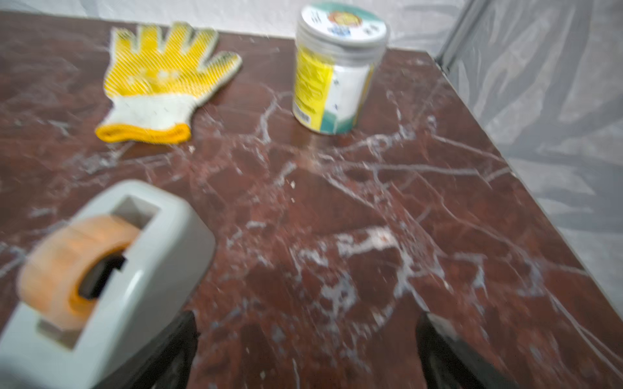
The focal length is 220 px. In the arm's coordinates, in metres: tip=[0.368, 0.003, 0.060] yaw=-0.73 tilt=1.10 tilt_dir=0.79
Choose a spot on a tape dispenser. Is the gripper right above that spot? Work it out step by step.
Tape dispenser: pixel (111, 269)
Where the gripper would land: (296, 335)
Offset right in the picture: about -0.089 m
Offset up in the picture: about 0.018 m
Picture right, in the arm's axes = (cos(yaw), sin(yaw)) = (cos(-0.73), sin(-0.73)) = (0.745, -0.667)
Picture up, in the arm's axes = (-sin(yaw), cos(yaw)) = (0.667, 0.745)
Move = offset right * picture right + offset up * picture up = -0.089 * (0.745, -0.667) + 0.018 * (0.667, 0.745) = (-0.054, 0.073) m
New position = tip + move = (0.368, 0.003) + (-0.054, 0.073) = (0.314, 0.076) m
Distance to move = sqrt((-0.054)^2 + 0.073^2) = 0.091 m
Lined up (within 0.02 m)? 0.091 >= 0.02, so no
